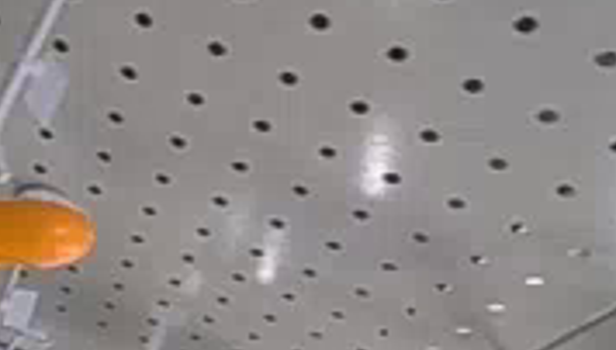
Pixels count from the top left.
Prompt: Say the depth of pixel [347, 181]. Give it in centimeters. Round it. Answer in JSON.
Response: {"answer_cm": 32}

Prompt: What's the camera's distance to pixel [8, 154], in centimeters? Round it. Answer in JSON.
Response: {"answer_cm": 35}

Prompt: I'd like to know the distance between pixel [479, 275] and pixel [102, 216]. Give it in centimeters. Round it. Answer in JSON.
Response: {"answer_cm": 19}

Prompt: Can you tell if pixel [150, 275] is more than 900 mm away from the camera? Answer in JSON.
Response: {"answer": false}

